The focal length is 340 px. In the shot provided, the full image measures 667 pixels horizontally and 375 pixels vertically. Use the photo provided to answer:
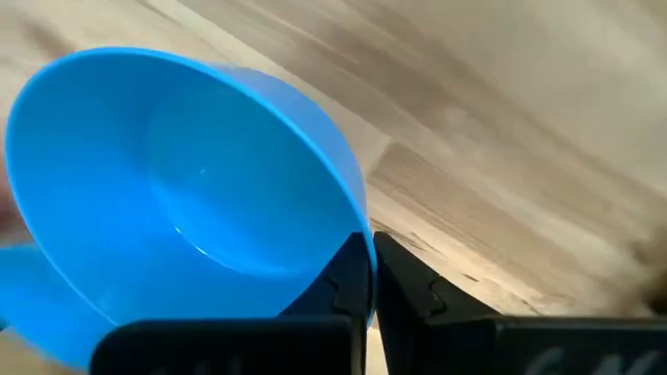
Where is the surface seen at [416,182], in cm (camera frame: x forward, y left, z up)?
(20.3, -4.7, 0.3)

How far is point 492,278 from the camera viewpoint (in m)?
0.220

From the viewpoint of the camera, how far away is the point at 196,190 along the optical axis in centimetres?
14.5

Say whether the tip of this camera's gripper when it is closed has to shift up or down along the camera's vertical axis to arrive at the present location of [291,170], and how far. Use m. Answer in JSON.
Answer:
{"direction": "up", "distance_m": 0.026}

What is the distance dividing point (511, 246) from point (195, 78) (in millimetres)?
196

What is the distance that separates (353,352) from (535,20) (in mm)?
179

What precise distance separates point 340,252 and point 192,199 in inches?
3.48

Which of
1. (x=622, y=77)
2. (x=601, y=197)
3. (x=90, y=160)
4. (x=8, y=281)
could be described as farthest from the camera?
(x=8, y=281)

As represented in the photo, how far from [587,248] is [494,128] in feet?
0.311

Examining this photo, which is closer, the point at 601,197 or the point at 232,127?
the point at 232,127

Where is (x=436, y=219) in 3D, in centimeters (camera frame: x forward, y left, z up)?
(21.0, -6.1, -1.9)

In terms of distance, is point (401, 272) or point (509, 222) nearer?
point (401, 272)

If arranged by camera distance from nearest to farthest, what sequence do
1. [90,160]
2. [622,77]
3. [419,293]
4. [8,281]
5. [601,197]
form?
1. [419,293]
2. [90,160]
3. [622,77]
4. [601,197]
5. [8,281]

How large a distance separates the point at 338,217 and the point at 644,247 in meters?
0.185

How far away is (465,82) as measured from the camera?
174 millimetres

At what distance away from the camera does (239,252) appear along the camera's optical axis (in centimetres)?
15.3

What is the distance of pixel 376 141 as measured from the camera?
19.7 cm

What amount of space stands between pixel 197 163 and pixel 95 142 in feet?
0.116

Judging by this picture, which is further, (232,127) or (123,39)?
(123,39)

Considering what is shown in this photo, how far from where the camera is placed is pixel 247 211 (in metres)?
0.145

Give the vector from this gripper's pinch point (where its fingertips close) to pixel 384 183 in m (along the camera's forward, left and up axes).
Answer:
(0.099, -0.018, 0.021)

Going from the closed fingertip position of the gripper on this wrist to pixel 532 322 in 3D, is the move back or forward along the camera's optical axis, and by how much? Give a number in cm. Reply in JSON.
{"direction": "back", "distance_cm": 7.4}

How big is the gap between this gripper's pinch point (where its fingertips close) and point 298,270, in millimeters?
52

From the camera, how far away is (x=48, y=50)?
0.215m

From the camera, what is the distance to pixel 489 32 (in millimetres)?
163

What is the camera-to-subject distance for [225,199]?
0.474 ft

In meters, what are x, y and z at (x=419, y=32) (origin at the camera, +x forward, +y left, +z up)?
(0.169, -0.041, 0.078)
